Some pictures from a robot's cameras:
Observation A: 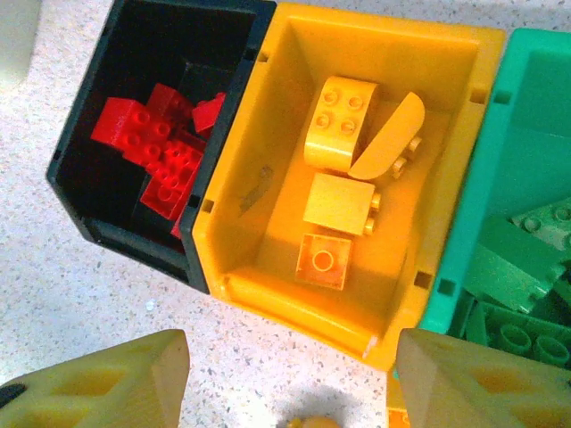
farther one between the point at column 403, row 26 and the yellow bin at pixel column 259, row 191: The yellow bin at pixel column 259, row 191.
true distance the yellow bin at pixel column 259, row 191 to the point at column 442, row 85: 4.9 inches.
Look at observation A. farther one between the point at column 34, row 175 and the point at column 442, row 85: The point at column 34, row 175.
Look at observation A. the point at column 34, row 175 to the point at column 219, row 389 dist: 10.8 inches.
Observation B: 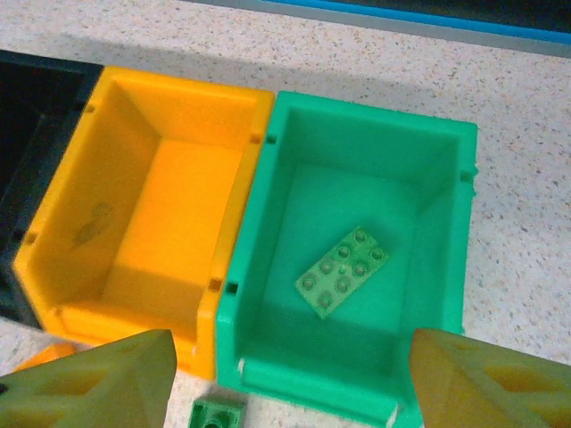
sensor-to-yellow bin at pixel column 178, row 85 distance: 8.8 inches.
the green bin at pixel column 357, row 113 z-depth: 8.2 inches.
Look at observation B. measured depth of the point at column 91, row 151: 8.8 inches.
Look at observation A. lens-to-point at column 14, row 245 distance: 13.2 inches.
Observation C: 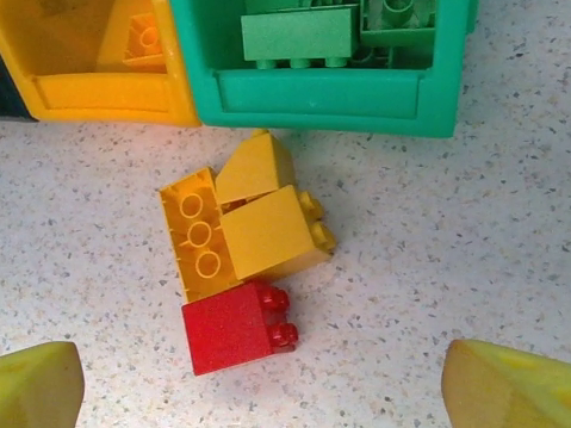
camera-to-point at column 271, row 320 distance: 8.3 inches.
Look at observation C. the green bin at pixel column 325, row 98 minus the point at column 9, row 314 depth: -3.3 inches.
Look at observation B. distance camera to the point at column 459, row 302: 6.8 inches.
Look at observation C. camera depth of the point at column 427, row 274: 8.4 inches.
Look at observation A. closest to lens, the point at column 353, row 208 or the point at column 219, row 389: The point at column 353, row 208.
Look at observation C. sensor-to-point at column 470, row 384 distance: 3.4 inches.
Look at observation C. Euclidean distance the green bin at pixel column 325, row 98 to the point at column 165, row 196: 3.8 inches.
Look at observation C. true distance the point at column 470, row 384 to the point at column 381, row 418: 5.3 inches.
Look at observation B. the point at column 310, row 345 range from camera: 9.6 inches.
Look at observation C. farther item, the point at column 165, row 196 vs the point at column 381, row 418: The point at column 165, row 196.
